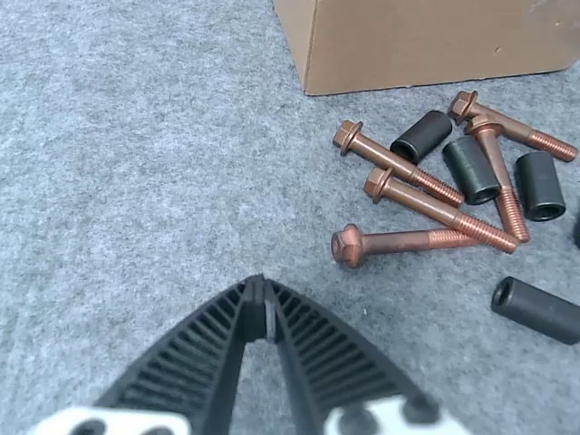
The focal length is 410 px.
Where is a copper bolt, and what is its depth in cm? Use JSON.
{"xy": [466, 106], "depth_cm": 23.7}
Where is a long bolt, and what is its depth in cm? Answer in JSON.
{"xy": [381, 185], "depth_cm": 20.3}
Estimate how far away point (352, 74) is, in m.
0.242
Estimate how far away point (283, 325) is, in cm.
10.4
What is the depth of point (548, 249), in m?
0.208
